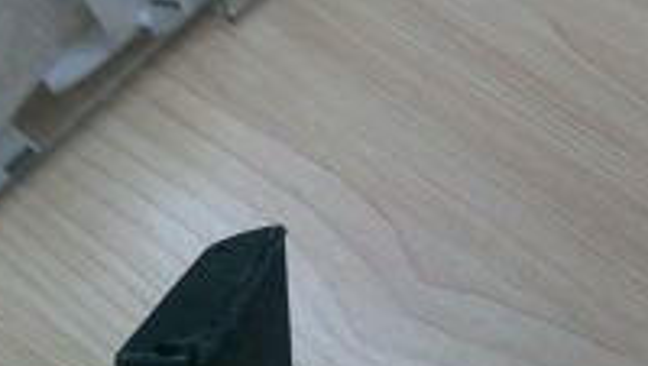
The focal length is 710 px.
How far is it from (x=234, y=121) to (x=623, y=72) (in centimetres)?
13.3

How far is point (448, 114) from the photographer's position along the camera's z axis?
0.232m

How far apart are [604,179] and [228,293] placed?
16.5 cm

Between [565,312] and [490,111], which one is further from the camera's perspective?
[490,111]

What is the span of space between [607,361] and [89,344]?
0.470 ft

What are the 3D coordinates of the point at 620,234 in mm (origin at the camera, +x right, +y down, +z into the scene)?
(90, 16, 204)

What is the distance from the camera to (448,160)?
0.223m

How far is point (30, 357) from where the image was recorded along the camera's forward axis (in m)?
0.201

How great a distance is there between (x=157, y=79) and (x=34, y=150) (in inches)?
1.76

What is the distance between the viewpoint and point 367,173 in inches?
8.77

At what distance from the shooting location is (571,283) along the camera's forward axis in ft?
0.647

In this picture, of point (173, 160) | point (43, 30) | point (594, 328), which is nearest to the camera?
point (594, 328)

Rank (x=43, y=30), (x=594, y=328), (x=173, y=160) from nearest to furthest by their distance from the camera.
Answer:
(x=594, y=328) → (x=43, y=30) → (x=173, y=160)

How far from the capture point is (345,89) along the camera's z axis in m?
0.240

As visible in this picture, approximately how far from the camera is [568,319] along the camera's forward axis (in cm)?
19.2

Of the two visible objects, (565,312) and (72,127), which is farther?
(72,127)

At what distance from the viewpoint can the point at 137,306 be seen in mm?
206

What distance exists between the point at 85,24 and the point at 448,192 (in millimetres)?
118

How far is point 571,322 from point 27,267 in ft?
0.516

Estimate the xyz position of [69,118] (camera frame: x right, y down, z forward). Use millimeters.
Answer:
(-78, -20, 235)

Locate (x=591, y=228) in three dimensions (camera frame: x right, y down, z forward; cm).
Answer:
(8.2, 1.4, 20.6)

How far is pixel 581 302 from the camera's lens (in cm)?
19.4

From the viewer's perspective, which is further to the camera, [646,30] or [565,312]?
[646,30]
